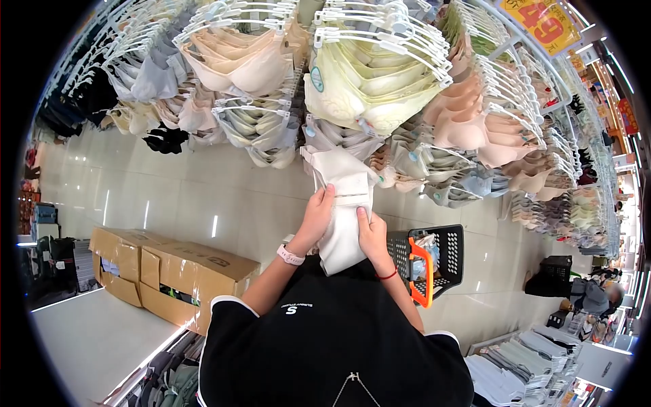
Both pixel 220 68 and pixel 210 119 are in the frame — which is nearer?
pixel 220 68

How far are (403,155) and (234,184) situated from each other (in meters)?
1.17

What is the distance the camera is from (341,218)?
15.82 inches

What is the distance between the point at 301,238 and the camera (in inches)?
15.13

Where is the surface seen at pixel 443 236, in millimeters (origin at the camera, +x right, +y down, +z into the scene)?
(700, 123, 1276)

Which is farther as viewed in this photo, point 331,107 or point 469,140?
point 469,140

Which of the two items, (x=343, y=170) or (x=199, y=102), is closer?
(x=343, y=170)

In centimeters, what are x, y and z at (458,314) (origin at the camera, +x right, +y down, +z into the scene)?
(119.4, 96.9, 168.8)

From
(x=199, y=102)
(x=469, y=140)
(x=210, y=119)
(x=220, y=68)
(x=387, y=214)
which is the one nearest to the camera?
(x=220, y=68)

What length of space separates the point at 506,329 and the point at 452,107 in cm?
285.6

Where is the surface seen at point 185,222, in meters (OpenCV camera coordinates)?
(-1.154, 0.035, 1.267)

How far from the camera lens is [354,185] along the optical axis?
0.40m

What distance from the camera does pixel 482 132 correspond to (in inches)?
17.14

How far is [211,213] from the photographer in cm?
130.7

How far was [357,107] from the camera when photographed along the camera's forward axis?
14.97 inches

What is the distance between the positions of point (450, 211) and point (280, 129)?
1692 mm

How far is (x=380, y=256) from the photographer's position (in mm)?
403

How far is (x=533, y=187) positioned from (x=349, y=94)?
78.9 centimetres

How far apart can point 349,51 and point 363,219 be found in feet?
1.27

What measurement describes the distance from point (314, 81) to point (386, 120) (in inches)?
6.74

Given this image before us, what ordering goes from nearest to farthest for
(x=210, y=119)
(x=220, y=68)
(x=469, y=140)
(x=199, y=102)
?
(x=220, y=68) < (x=469, y=140) < (x=199, y=102) < (x=210, y=119)

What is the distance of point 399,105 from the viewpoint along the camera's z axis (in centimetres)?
37.0

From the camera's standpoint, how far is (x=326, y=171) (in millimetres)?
416
